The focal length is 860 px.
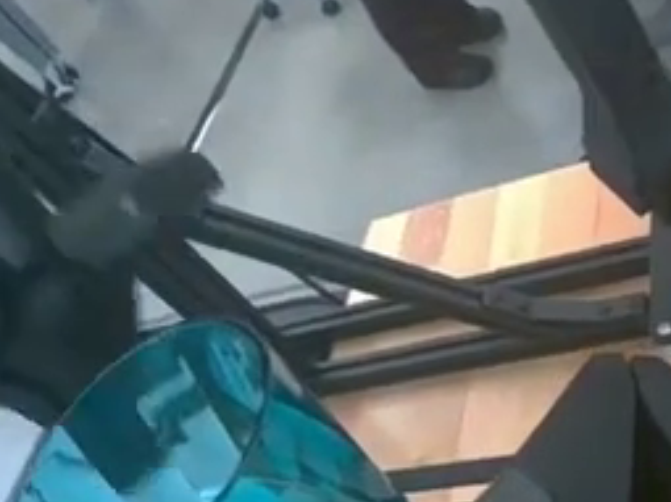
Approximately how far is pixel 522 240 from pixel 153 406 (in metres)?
0.41

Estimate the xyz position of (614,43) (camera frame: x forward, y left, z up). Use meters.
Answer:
(0.401, -0.136, 0.102)

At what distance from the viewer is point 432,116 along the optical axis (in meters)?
2.47

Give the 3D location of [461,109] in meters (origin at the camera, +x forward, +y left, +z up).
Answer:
(2.413, -0.363, 0.402)

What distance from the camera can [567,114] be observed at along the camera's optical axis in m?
2.11

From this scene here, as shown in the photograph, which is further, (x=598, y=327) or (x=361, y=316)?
(x=361, y=316)

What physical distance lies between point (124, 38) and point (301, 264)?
4.11 m

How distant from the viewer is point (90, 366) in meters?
0.35

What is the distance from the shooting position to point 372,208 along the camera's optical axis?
2.33 m

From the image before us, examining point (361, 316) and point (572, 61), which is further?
point (361, 316)

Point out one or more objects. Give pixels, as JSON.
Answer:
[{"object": "tumbler", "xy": [196, 463]}]

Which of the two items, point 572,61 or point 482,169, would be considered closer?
point 572,61

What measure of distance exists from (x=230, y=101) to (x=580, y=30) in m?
3.00

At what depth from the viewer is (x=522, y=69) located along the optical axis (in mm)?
2377

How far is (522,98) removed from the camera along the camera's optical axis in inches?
89.80

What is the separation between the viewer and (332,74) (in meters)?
3.00

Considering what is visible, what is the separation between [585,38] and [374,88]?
7.922ft

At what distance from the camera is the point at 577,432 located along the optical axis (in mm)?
79
